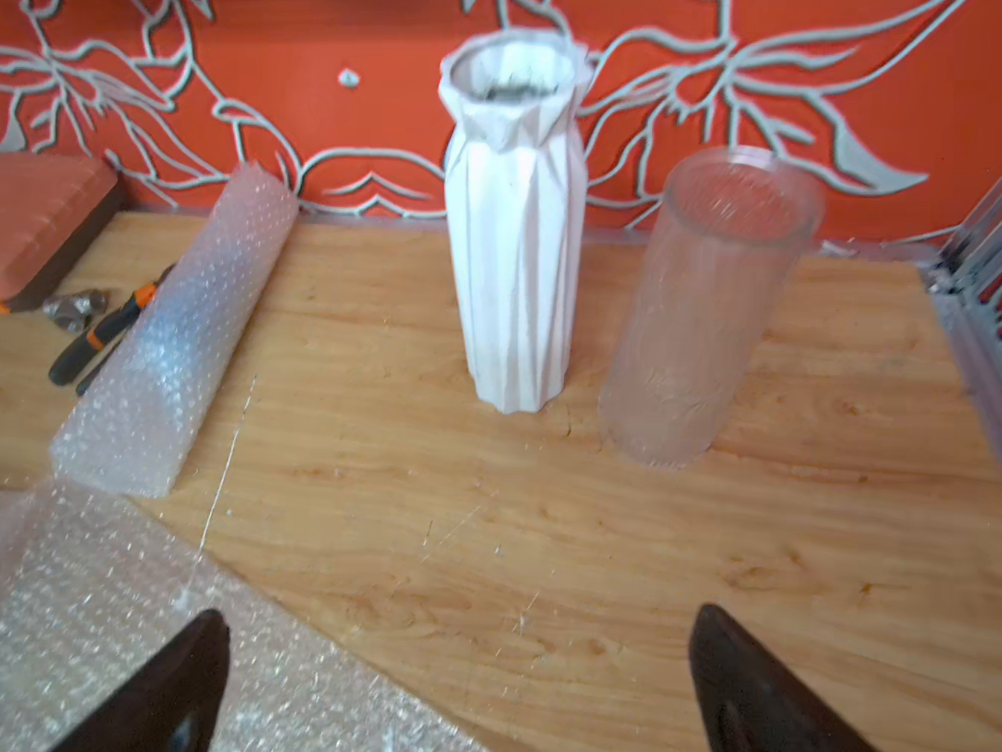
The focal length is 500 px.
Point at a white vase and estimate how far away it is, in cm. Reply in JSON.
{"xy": [513, 85], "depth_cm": 26.5}
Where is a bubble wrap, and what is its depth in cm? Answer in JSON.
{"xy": [121, 445], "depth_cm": 36.1}
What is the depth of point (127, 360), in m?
0.389
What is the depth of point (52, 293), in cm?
54.2
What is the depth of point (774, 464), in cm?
36.1
